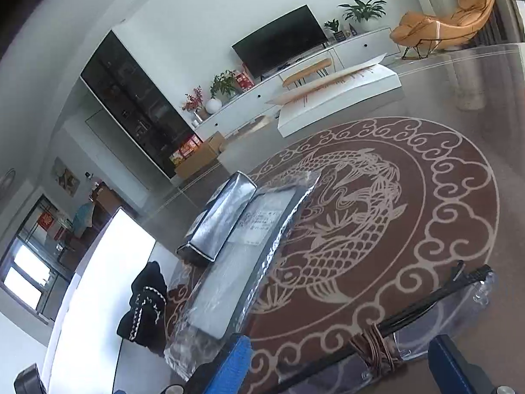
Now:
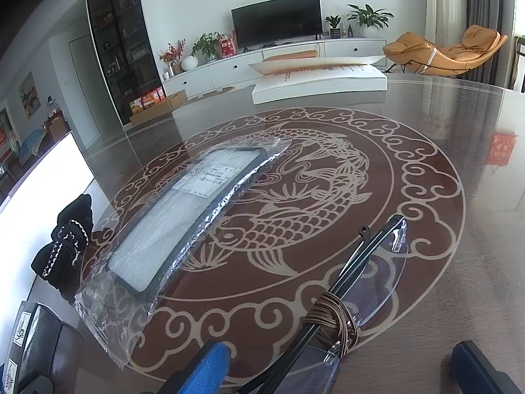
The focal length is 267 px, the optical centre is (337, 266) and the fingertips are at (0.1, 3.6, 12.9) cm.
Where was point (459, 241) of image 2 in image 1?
[496, 232]
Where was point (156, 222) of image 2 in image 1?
[221, 275]
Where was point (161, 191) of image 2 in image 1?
[219, 246]
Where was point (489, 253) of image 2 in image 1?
out of view
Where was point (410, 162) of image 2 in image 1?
[438, 160]
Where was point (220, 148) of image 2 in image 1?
[261, 193]
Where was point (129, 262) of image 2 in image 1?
[205, 315]
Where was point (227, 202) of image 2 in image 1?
[277, 245]
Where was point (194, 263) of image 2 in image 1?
[262, 306]
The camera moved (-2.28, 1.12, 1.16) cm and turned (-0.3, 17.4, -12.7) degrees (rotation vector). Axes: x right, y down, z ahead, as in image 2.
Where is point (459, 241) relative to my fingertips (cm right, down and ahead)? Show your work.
Same point in image 1: (496, 232)
Lens distortion: too large to triangulate
Estimated depth ~ 15.6 cm
Right of the camera ~ 7.8 cm
Down from the camera ~ -1.6 cm
Offset = (right, down, depth) - fingertips = (7.8, -1.6, 15.6) - (0.1, 3.6, 12.9) = (7.7, -5.2, 2.7) cm
If I closed now, would that point be between the fingertips? no
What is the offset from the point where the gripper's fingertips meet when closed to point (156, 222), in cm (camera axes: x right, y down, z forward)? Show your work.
Same point in image 1: (221, 275)
Lens distortion: too large to triangulate
Estimated depth ~ 17.1 cm
Right of the camera ~ -14.1 cm
Down from the camera ~ -3.5 cm
Offset = (right, down, depth) - fingertips = (-14.1, -3.5, 17.1) - (0.1, 3.6, 12.9) = (-14.2, -7.1, 4.2) cm
If I closed now, would that point be between the fingertips? no
